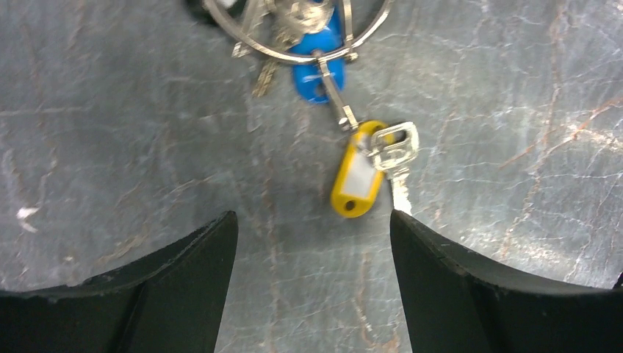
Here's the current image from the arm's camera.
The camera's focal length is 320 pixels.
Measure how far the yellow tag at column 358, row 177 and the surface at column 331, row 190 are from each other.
1.4 centimeters.
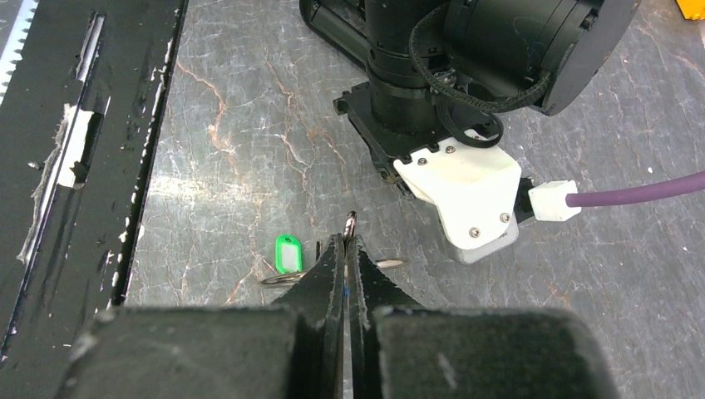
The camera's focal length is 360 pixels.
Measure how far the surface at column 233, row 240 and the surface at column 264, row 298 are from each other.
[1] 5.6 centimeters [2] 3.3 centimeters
1
